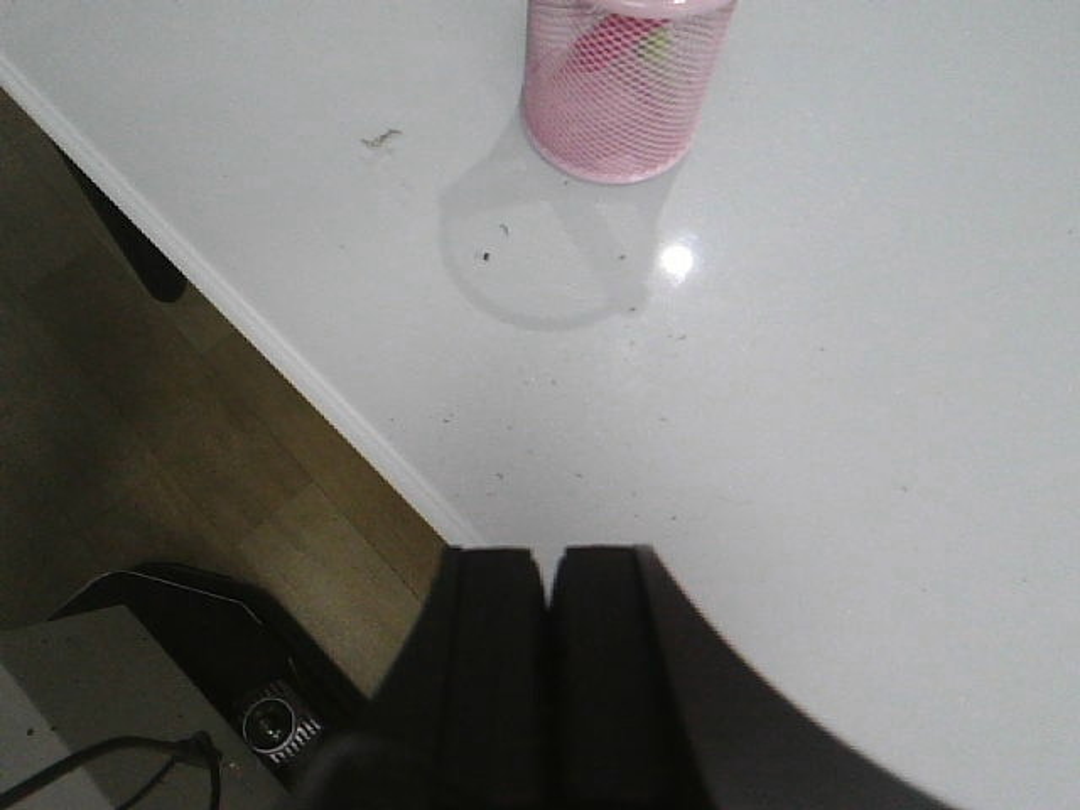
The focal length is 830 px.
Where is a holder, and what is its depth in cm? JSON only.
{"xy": [625, 86], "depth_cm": 31.2}
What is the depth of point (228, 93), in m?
0.375
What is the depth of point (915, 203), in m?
0.371
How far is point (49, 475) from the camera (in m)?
1.102
